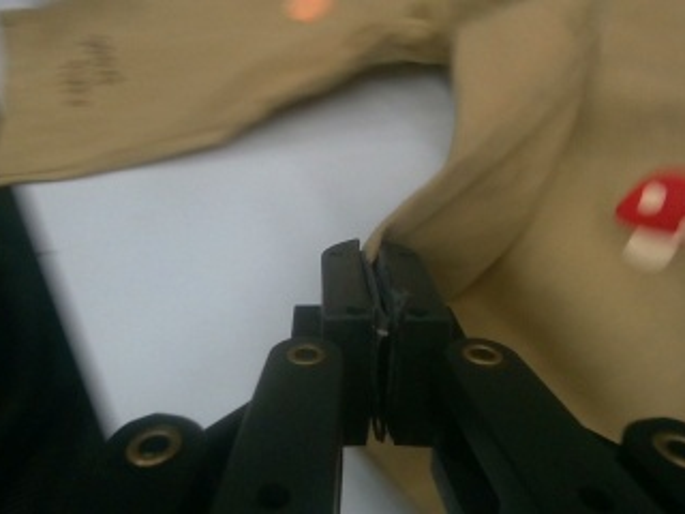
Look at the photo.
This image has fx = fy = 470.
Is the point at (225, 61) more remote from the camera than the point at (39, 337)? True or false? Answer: True.
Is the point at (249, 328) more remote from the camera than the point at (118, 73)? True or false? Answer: False.
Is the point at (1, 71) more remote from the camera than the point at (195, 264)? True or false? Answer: True.
